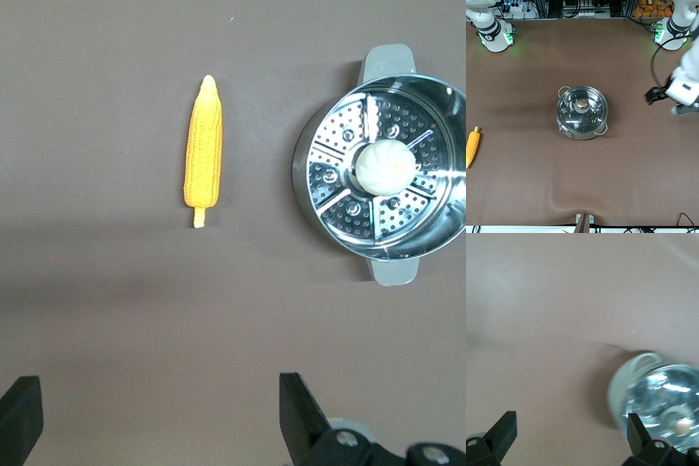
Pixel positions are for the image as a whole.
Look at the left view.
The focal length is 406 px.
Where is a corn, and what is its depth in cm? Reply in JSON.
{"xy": [204, 154], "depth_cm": 54.6}
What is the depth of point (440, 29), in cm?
55.2
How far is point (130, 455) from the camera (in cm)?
66.4
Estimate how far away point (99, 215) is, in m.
0.602
